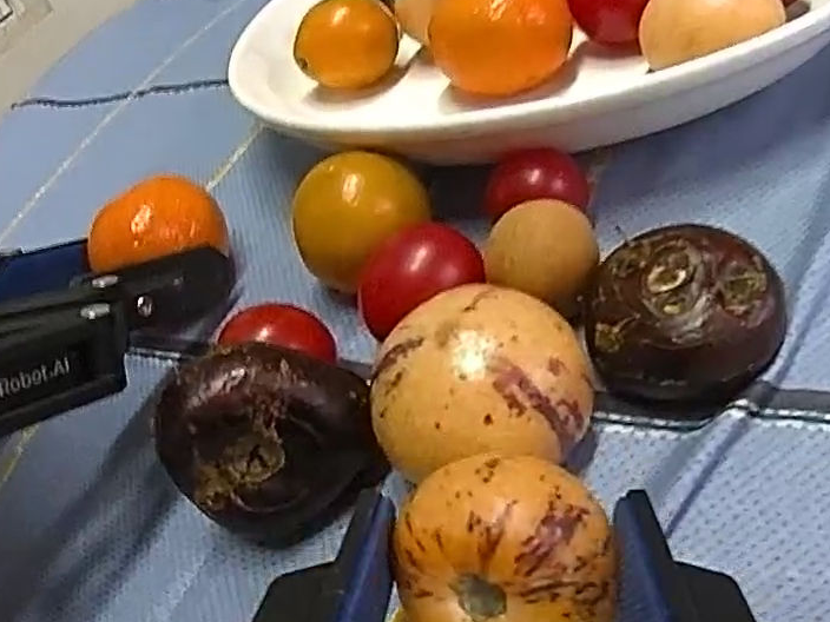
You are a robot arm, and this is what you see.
### Rotating the image by a half turn, which half holds the plate located at 606,98, right or left?
Left

### Swinging the camera left or right: which one points it more away from the dark brown fruit located at 685,316?
Left

### Assuming grippers parked at each side edge of the image and the closer one picks things up, will the left gripper pick up the plate located at 606,98?
No

